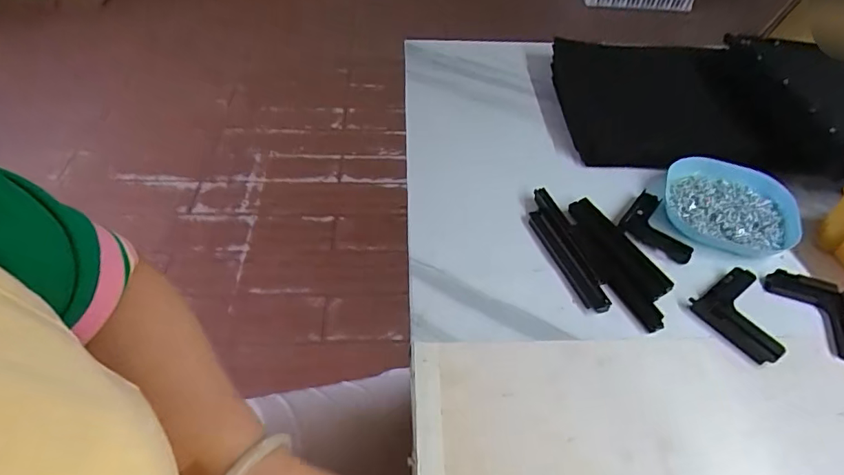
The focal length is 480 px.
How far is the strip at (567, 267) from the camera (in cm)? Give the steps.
Edges: (535, 211), (603, 312)
Actual size ~ 11.9 cm
Apparent size = sqrt((603 - 535)**2 + (312 - 211)**2) = 122 px
Distance = focal length * actual size / apparent size = 480 * 11.9 / 122 = 46.8 cm
